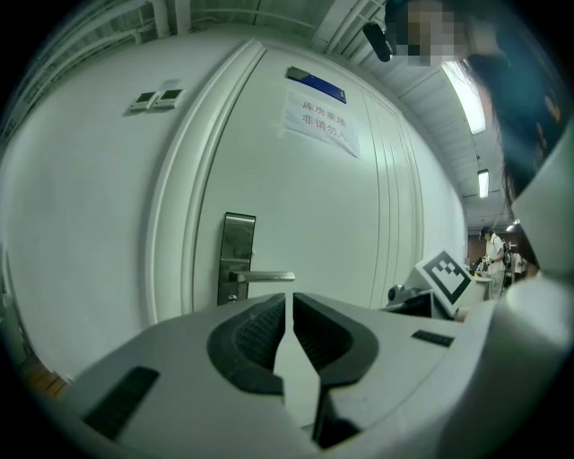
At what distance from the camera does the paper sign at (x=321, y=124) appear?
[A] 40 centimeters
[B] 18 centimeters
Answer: [A]
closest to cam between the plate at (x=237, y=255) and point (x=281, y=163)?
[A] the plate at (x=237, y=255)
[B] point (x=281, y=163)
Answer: [A]
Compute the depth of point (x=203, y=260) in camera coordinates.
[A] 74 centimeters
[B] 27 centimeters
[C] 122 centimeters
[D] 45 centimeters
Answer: [B]
